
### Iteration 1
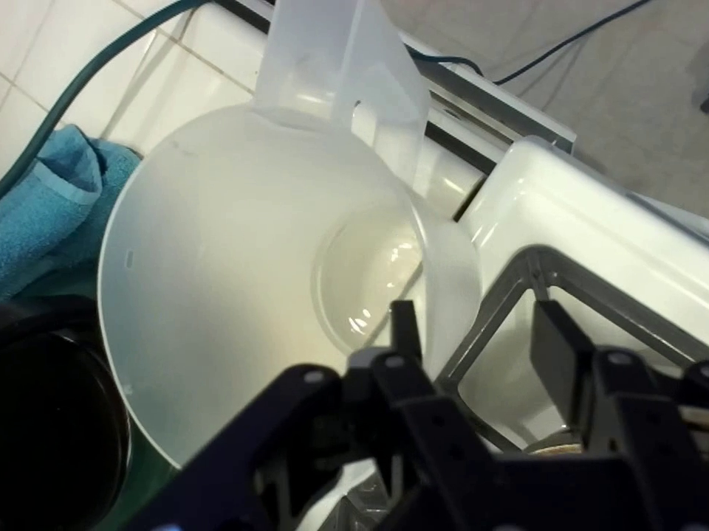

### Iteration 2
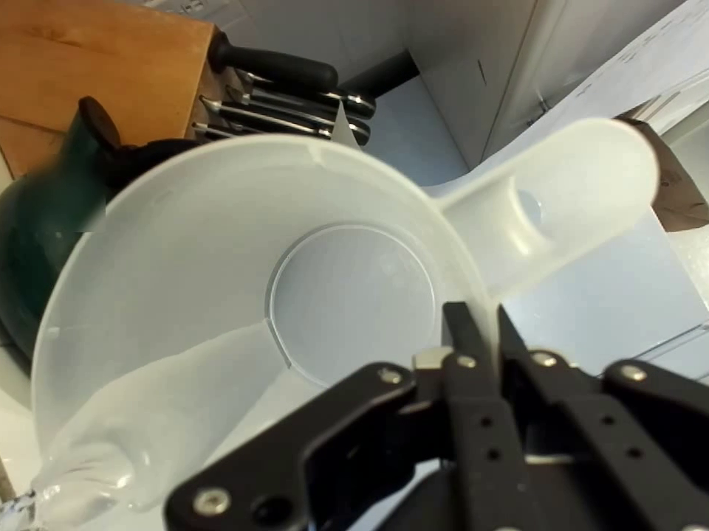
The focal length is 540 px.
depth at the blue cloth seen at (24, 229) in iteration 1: 37.2 centimetres
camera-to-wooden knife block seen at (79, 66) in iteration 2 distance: 48.4 centimetres
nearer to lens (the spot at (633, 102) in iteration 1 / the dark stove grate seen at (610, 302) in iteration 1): The dark stove grate seen at (610, 302) in iteration 1
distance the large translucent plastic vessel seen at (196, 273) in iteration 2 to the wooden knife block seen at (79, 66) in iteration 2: 38.1 centimetres
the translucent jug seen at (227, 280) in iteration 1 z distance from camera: 25.0 centimetres
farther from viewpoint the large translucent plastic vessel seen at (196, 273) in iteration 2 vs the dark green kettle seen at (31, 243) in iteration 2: The dark green kettle
